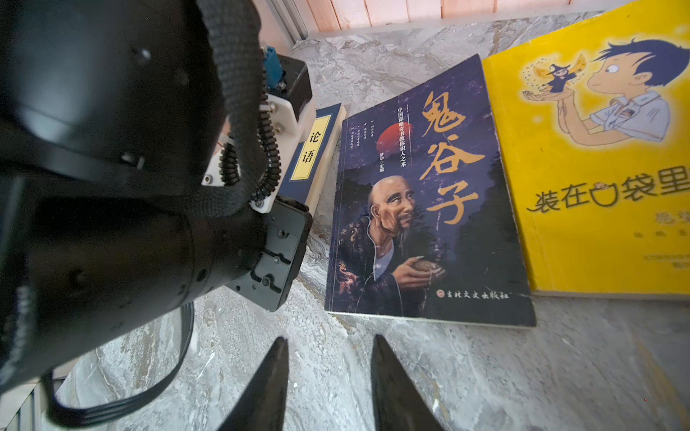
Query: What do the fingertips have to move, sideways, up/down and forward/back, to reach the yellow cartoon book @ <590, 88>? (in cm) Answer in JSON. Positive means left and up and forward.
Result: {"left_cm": -19.4, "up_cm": 8.4, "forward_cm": 14.1}
